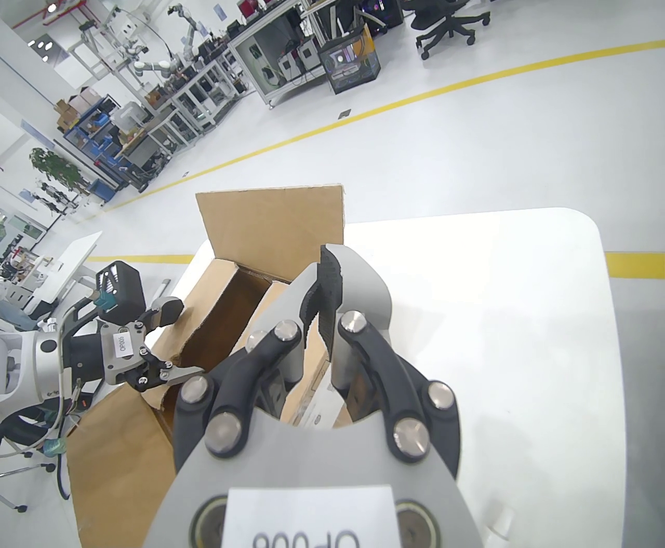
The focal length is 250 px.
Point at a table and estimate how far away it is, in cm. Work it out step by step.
Pixel: (494, 311)
Edges: (475, 213), (500, 501)
Apparent span = √((500 - 475)² + (501 - 213)²) = 289 px
True span ≈ 39.3 cm
Depth = focal length × true span / apparent span = 250 × 39.3 / 289 = 34.0 cm
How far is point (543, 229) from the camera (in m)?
0.350
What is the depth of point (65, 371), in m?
0.250
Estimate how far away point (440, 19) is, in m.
2.081
